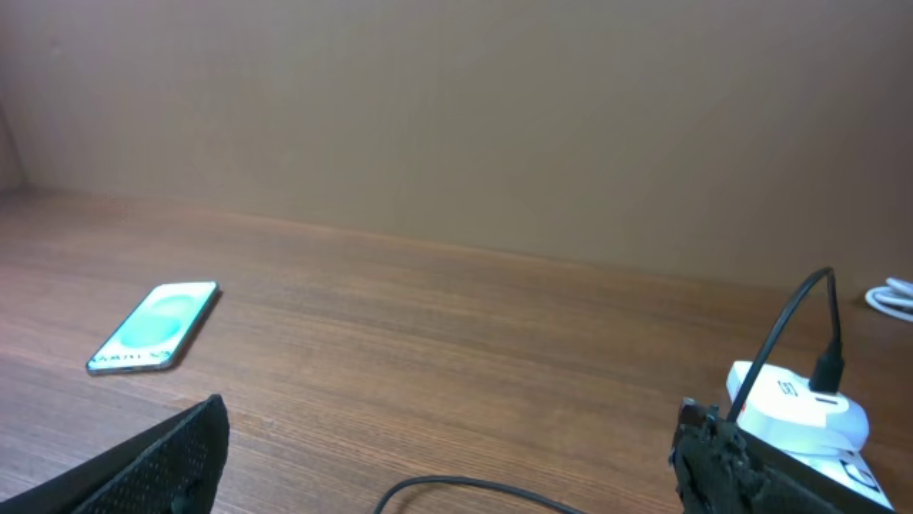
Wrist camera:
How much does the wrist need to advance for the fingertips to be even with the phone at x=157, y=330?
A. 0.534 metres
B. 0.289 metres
B
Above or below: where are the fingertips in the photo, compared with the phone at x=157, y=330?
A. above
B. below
B
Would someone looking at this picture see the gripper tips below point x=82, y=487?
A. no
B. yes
A
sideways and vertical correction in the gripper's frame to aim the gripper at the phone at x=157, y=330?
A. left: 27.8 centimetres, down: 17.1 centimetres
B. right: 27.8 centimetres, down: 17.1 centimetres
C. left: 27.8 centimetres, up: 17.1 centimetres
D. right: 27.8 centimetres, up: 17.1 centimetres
A
